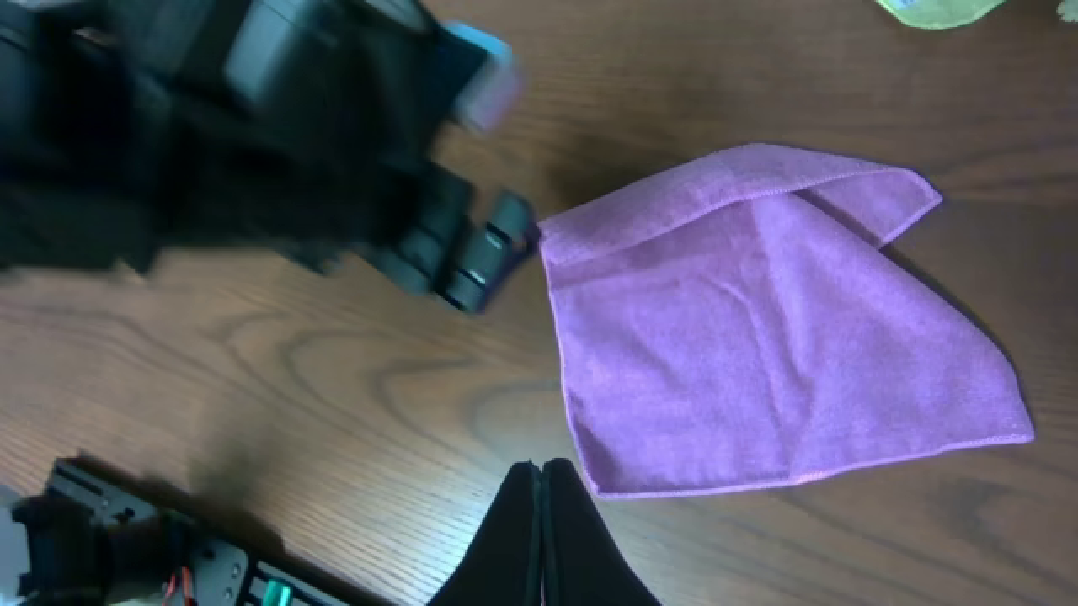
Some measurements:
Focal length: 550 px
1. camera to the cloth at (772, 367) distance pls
I'd say 14.8 in.
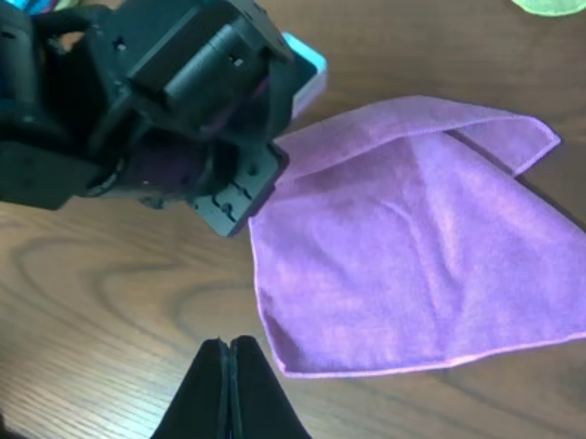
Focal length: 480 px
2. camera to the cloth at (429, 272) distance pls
I'd say 15.9 in.
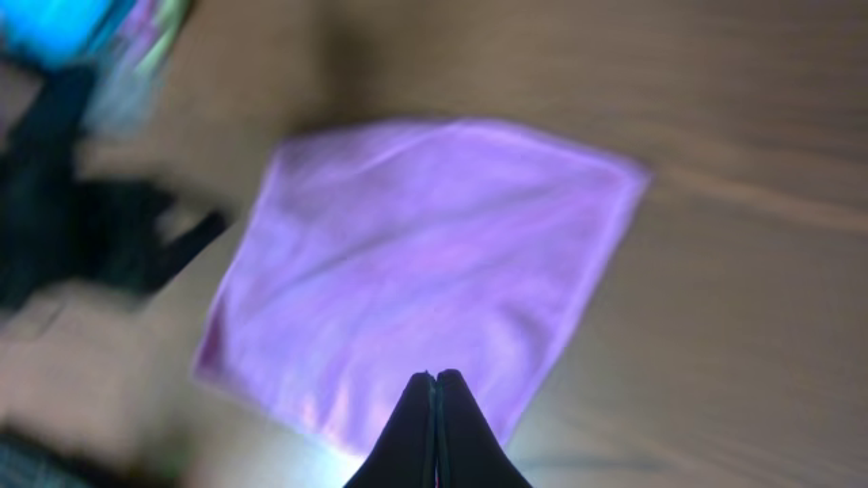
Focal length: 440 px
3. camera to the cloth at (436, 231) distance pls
I'd say 13.8 in.
